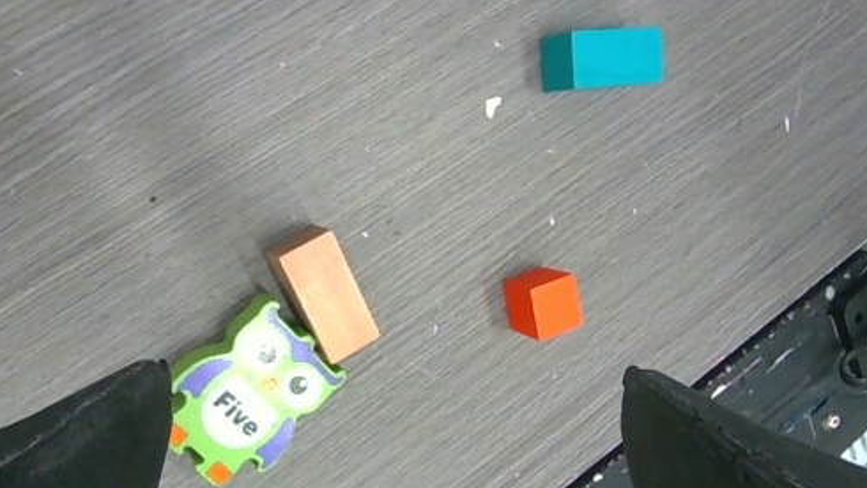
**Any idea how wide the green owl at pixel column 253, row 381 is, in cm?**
Close to 6.4 cm.

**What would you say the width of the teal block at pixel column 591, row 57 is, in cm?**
Just about 2.4 cm.

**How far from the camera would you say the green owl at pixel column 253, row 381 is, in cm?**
It's about 30.5 cm away.

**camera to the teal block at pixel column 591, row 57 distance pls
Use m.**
Approximately 0.335 m.

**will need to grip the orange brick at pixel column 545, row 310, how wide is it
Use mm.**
Probably around 32 mm.

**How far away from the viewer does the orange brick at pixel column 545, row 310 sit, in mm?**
347 mm or so.

